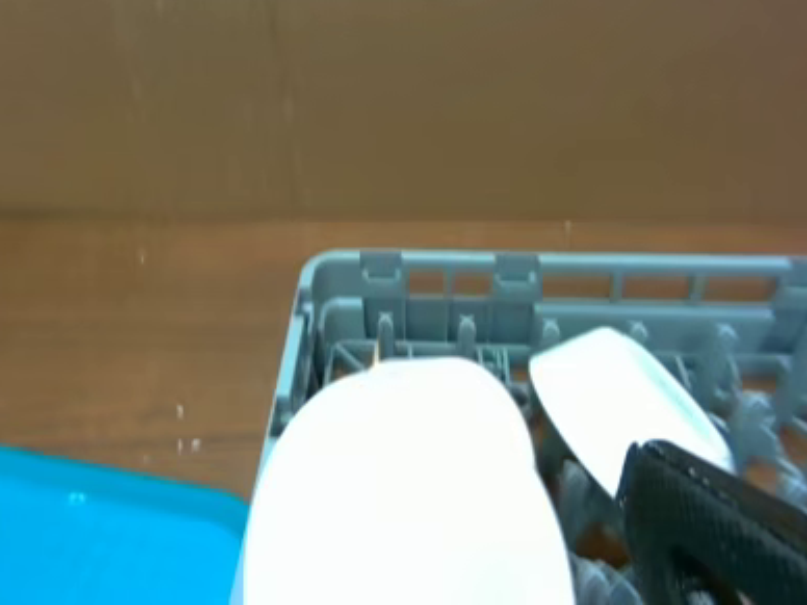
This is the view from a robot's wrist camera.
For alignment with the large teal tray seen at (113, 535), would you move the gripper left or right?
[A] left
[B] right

A

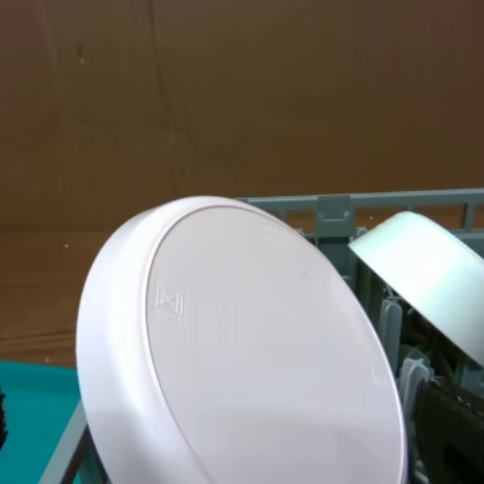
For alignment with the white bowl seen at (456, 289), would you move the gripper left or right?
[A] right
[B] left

A

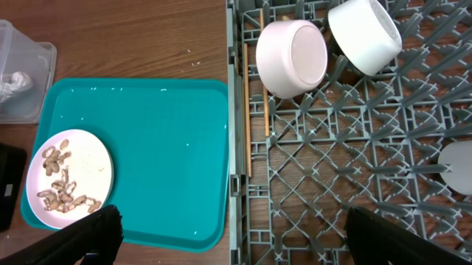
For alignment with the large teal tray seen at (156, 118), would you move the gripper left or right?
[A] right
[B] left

B

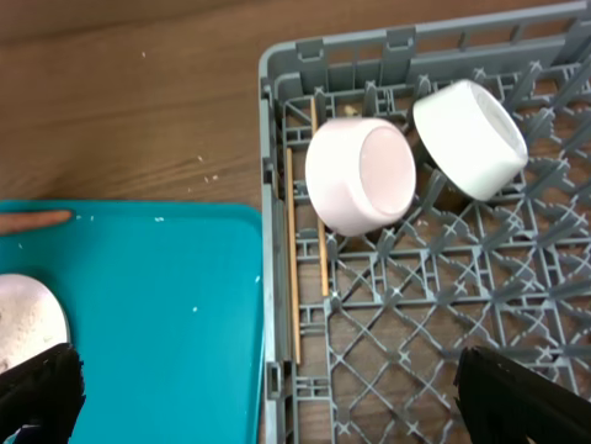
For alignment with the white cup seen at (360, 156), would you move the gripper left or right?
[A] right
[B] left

A

